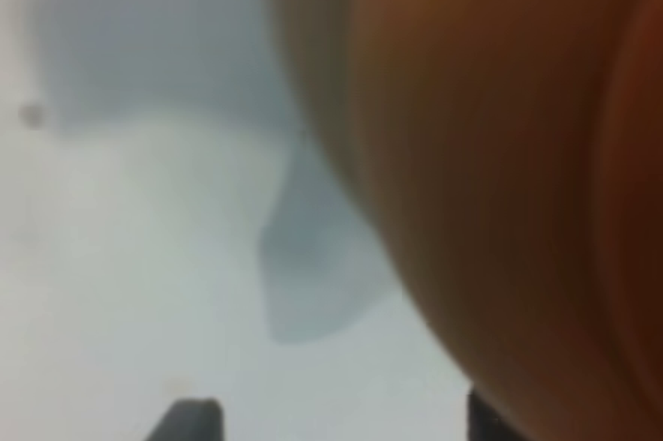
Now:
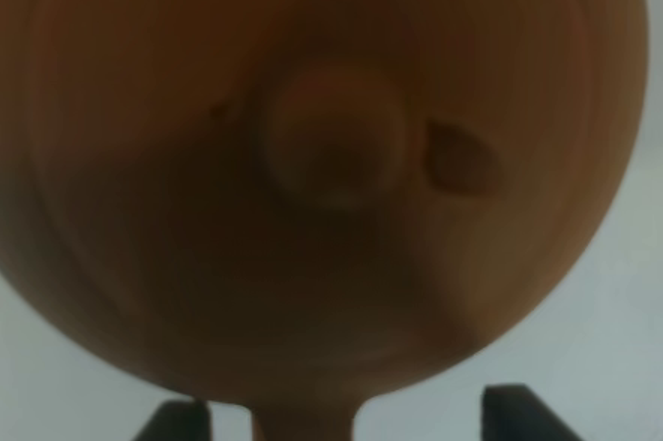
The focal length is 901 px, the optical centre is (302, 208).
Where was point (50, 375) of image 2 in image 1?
[352, 399]
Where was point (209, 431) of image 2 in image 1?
on the gripper
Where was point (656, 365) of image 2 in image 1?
out of view
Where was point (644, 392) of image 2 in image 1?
out of view
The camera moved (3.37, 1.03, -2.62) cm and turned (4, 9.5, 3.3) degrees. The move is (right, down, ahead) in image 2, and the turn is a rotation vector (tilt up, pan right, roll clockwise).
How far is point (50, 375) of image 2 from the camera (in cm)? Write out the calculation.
In image 1: (352, 399)
Lens distortion: small
Corrected for the turn = (352, 399) rotated by (-4, -9.5, -3.3) degrees = (215, 468)
Parallax in x = 215 - 50 = 165 px
Pixels from centre = 215 - 302 = -87 px
Depth = (focal length · move right - pixels from centre · move ahead) / parallax = (901 · 3.37 - (-87) · (-2.62)) / 165 = (3036.37 - 227.94) / 165 = 2808.43 / 165 = 17.0 cm
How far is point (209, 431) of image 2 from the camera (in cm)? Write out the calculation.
In image 1: it moves with the camera, so can't triangulate
Depth by eye ≈ 11.2 cm
